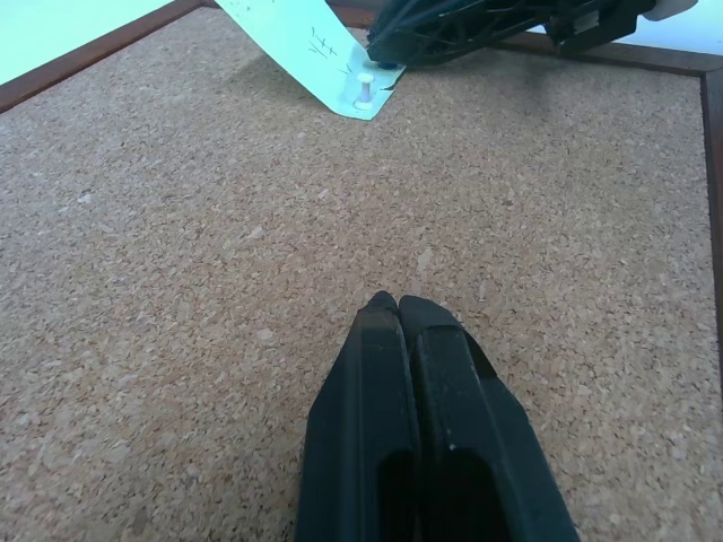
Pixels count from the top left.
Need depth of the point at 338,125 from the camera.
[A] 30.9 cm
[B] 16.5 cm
B
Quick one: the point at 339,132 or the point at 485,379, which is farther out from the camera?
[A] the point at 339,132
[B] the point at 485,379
A
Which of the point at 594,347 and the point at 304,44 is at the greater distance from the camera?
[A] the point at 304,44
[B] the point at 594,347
A
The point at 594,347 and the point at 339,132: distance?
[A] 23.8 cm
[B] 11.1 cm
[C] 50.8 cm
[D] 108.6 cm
B
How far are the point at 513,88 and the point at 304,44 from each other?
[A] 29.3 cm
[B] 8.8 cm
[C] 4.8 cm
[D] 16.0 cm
B
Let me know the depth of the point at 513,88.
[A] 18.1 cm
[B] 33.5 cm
A
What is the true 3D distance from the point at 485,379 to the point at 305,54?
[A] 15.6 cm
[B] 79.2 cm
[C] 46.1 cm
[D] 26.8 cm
A
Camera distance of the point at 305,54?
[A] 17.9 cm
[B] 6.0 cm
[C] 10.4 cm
A
